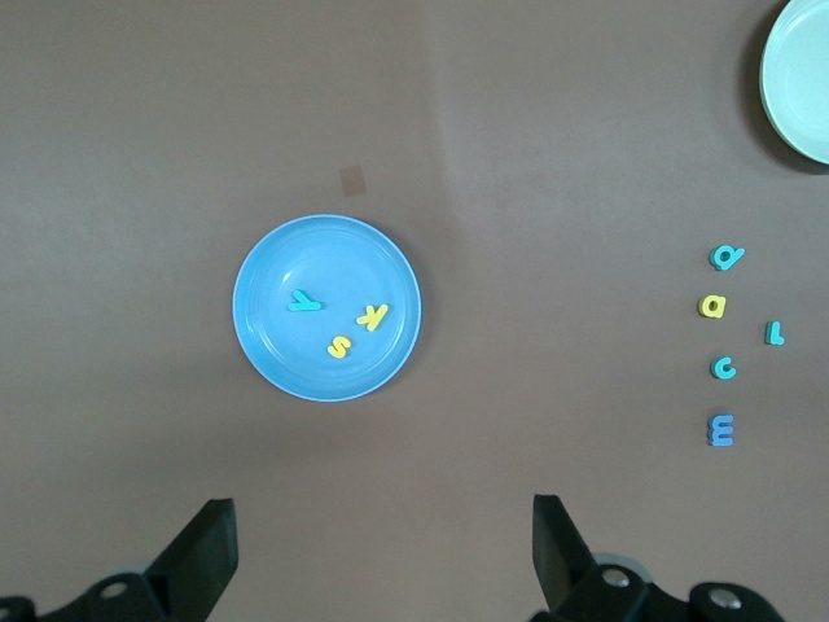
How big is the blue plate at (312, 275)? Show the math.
Real size ≈ 19.7 cm
Opposite edges: (233, 308), (420, 308)
Size in pixels = 420 − 233 = 187 px
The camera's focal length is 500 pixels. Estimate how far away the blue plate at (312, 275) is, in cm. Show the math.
Depth = focal length × real size ÷ size in pixels = 500 × 19.7 ÷ 187 = 52.7 cm
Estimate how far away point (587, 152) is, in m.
0.535
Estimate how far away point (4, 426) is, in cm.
56.2
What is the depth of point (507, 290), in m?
0.551
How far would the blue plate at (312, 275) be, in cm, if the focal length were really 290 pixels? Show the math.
Depth = focal length × real size ÷ size in pixels = 290 × 19.7 ÷ 187 = 30.6 cm
